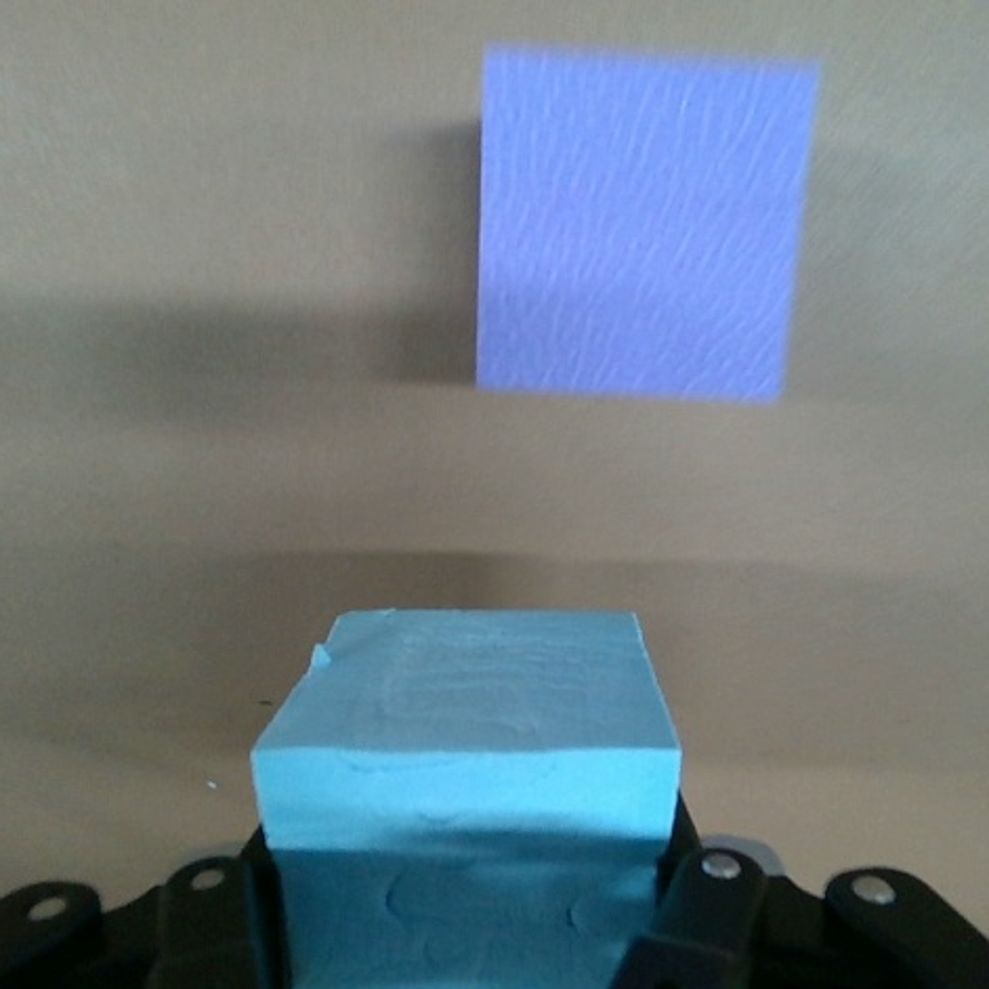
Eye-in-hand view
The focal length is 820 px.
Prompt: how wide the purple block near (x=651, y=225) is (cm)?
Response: 5.5

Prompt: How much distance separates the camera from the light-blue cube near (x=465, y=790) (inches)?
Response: 4.7

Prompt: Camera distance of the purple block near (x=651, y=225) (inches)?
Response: 5.6

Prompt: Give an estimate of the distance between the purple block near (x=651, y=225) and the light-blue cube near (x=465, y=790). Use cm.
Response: 9.8

